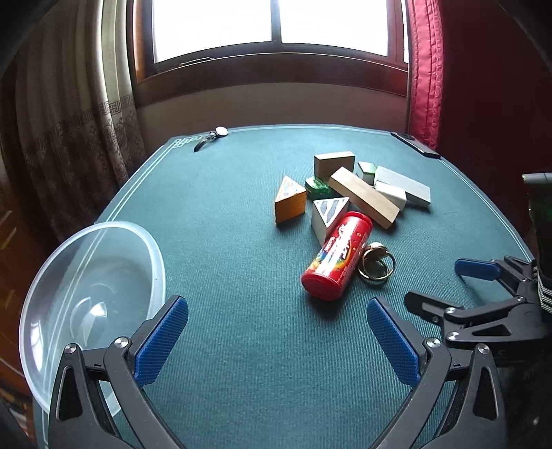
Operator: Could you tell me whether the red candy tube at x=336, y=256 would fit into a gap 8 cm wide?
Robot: Yes.
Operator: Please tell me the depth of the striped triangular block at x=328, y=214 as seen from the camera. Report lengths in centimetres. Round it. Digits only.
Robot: 20
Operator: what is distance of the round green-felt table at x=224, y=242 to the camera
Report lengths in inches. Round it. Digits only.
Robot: 8
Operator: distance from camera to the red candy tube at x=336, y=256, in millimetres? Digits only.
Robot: 161
